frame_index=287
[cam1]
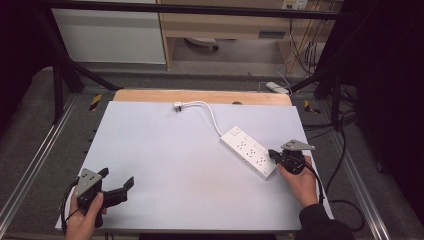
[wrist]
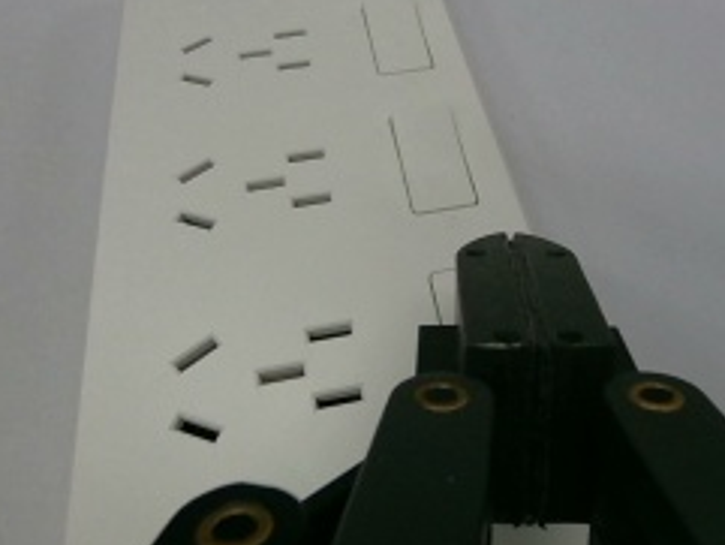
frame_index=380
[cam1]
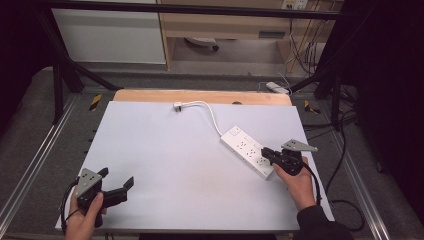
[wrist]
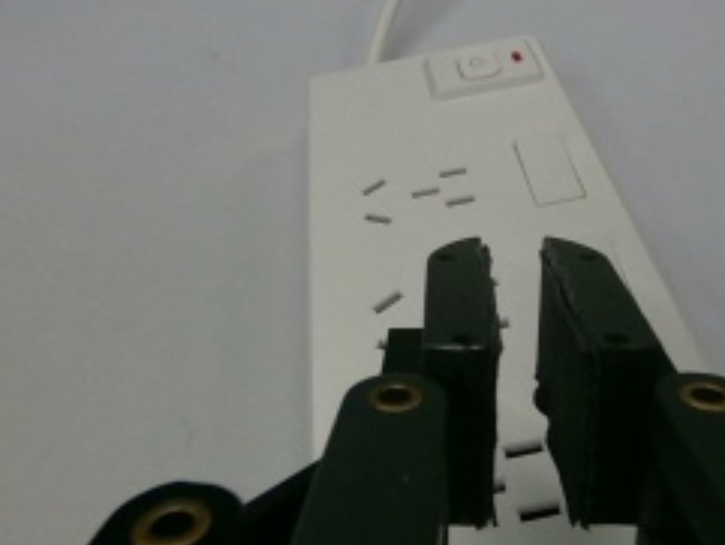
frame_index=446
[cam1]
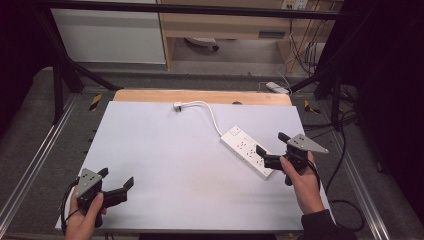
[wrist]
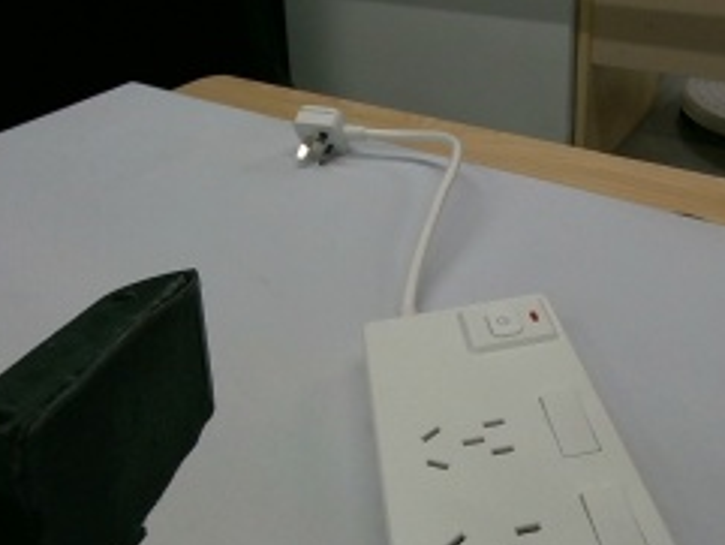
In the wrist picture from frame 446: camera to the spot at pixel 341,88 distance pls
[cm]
Roughly 180.6 centimetres.
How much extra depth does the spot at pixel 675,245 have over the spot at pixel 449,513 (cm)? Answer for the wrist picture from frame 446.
Roughly 13.4 centimetres.
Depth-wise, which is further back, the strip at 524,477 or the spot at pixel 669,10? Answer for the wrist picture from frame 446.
The spot at pixel 669,10.
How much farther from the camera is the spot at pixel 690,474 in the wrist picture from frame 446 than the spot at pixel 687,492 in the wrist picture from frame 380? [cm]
17.2 centimetres.
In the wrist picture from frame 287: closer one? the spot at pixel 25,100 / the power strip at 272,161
The power strip at 272,161.
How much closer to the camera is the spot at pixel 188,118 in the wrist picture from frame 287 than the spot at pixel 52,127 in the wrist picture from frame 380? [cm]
14.7 centimetres.
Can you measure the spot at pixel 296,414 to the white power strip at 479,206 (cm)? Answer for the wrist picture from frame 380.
Roughly 7.3 centimetres.
